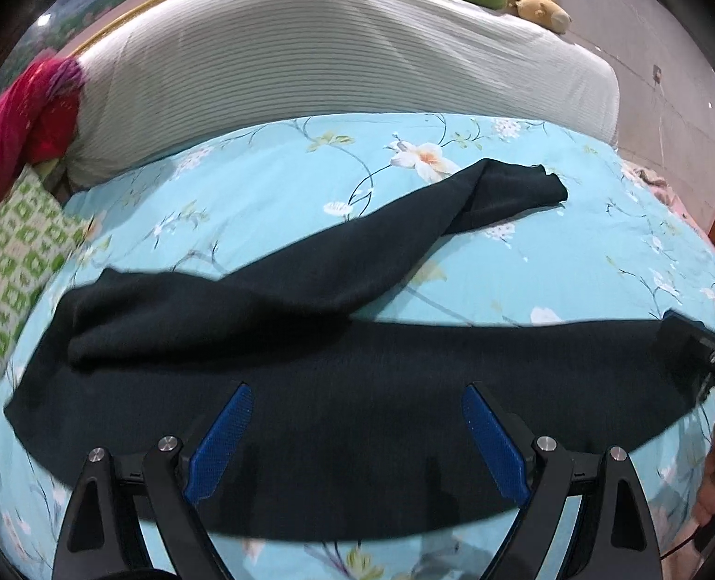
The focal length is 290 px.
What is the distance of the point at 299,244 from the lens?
232 millimetres

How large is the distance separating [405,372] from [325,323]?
0.06m

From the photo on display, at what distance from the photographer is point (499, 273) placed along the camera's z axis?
0.793 feet

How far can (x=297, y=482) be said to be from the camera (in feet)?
0.42

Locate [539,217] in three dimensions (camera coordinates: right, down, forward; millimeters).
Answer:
(230, -95, 302)

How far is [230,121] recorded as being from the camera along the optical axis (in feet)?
1.38

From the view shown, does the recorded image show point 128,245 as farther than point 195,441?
Yes

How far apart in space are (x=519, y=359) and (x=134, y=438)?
10.83 inches

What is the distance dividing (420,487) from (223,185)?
40.1 cm

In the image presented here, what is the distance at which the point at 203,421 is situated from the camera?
0.08 metres

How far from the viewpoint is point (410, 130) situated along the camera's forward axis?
41.8 centimetres

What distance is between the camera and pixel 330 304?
0.18 m

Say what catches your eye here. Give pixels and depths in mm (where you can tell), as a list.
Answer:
- plush toy (543, 10)
- blue floral bedsheet (548, 252): 260 mm
- ribbed pale bolster (339, 62): 376 mm

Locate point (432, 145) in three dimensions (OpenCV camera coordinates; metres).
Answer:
(0.118, -0.230, 0.403)

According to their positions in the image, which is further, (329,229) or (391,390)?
(329,229)

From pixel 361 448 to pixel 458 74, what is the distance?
61.0cm

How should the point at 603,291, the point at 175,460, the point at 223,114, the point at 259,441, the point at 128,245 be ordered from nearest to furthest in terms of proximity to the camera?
the point at 175,460, the point at 259,441, the point at 603,291, the point at 128,245, the point at 223,114

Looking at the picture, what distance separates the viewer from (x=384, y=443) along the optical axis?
0.466ft
